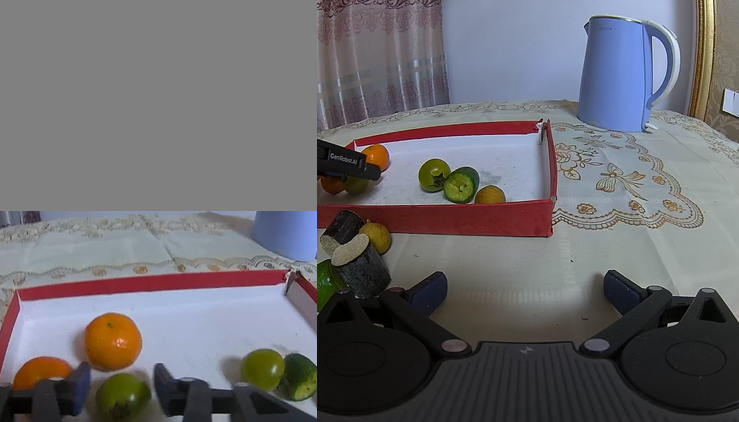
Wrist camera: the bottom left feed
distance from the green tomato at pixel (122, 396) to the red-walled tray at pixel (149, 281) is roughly 13 centimeters
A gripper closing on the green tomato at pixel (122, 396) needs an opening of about 3 centimeters.
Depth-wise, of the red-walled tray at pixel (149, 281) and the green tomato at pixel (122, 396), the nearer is the green tomato.
